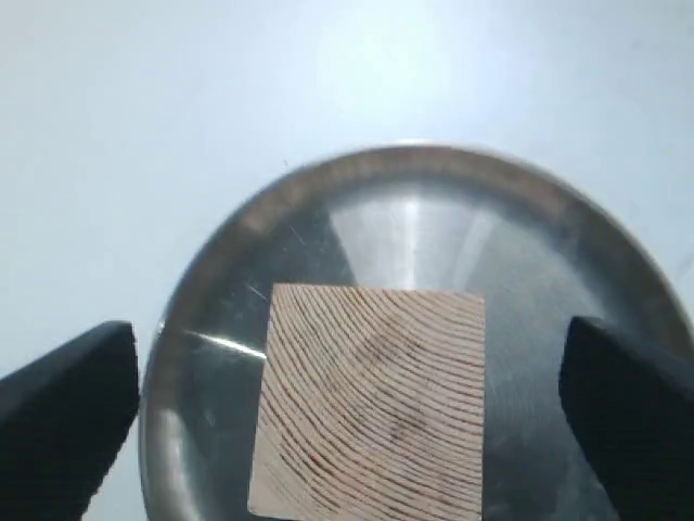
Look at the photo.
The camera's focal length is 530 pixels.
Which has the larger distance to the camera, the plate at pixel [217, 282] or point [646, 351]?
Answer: the plate at pixel [217, 282]
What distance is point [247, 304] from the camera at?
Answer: 28.5 centimeters
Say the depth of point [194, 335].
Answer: 28.0 centimeters
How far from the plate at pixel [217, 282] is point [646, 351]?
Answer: 22.6 centimeters
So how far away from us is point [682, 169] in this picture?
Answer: 26.8 centimeters
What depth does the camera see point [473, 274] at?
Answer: 26.9 centimeters
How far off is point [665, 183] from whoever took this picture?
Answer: 26.8 centimeters
